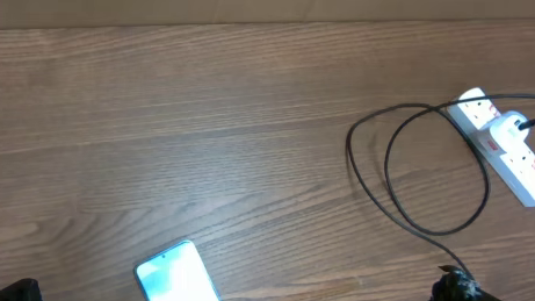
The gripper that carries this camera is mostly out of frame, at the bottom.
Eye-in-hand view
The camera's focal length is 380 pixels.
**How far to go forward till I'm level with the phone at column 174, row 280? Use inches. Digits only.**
10.7

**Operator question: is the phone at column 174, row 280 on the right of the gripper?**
no

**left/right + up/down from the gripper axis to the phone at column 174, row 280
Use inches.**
2.4 left; 9.7 down

